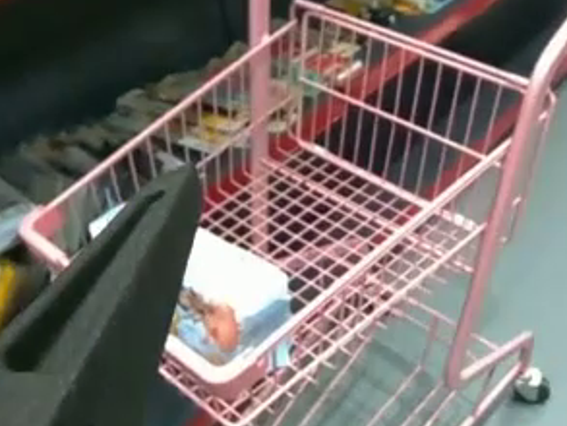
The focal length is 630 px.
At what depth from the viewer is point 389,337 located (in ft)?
4.366

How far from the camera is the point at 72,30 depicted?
3.519ft

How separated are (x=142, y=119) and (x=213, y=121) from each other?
0.128 metres

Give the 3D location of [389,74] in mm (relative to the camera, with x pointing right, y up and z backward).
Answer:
(214, 276, -1248)

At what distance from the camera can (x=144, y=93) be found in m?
1.169

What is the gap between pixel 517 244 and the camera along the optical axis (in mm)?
1463

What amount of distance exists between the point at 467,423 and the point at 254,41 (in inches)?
28.63

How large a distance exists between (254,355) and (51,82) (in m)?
0.735

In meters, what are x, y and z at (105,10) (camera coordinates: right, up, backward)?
(-0.285, 0.332, -1.098)

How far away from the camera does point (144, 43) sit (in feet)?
3.818

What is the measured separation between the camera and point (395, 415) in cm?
122.1

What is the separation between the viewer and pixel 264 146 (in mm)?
941

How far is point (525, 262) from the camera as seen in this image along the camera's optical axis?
1.428 m

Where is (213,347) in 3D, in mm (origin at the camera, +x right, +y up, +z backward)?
(-62, -127, -613)

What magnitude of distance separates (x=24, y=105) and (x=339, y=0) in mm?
679

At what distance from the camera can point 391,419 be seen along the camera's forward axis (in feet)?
3.990

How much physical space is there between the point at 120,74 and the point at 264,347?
772 mm
